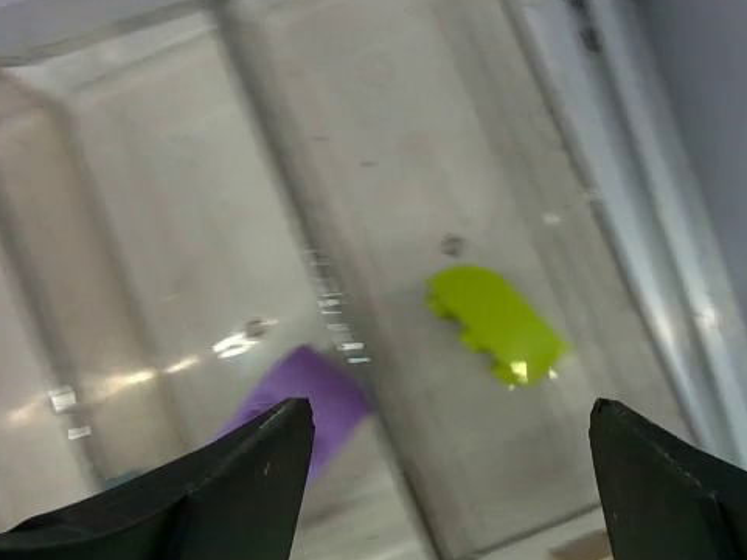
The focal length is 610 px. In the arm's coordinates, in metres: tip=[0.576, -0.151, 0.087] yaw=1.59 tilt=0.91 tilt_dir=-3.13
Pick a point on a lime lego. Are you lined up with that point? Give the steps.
Lime lego: at (493, 321)
Where the gripper would land if it went straight down: (450, 394)
Offset right in the image ≈ 0.014 m
Offset up in the image ≈ 0.025 m
Image right, in the arm's axes = (cos(yaw), sin(yaw)) = (cos(1.59), sin(1.59)) = (-0.019, 1.000)
Image up, in the arm's axes = (-sin(yaw), cos(yaw)) = (-1.000, -0.019)
Move = offset right × image right + offset up × image up = 0.014 × (-0.019, 1.000) + 0.025 × (-1.000, -0.019) = (-0.025, 0.014) m
Goal = tip + move = (0.576, -0.151) + (-0.025, 0.014) = (0.551, -0.137) m
Length of the move = √((-0.025)² + 0.014²) = 0.029 m
Lined up (within 0.02 m)? 0.029 ≥ 0.02, so no
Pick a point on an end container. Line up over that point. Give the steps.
End container: at (423, 112)
Where the gripper would land if it went straight down: (450, 394)
Offset right in the image ≈ -0.009 m
Offset up in the image ≈ 0.105 m
Image right, in the arm's axes = (cos(yaw), sin(yaw)) = (cos(1.59), sin(1.59)) = (-0.019, 1.000)
Image up, in the arm's axes = (-sin(yaw), cos(yaw)) = (-1.000, -0.019)
Move = offset right × image right + offset up × image up = -0.009 × (-0.019, 1.000) + 0.105 × (-1.000, -0.019) = (-0.105, -0.011) m
Goal = tip + move = (0.576, -0.151) + (-0.105, -0.011) = (0.471, -0.162) m
Length of the move = √((-0.105)² + (-0.011)²) = 0.106 m
Lined up before moving (within 0.02 m)? 0.106 ≥ 0.02, so no
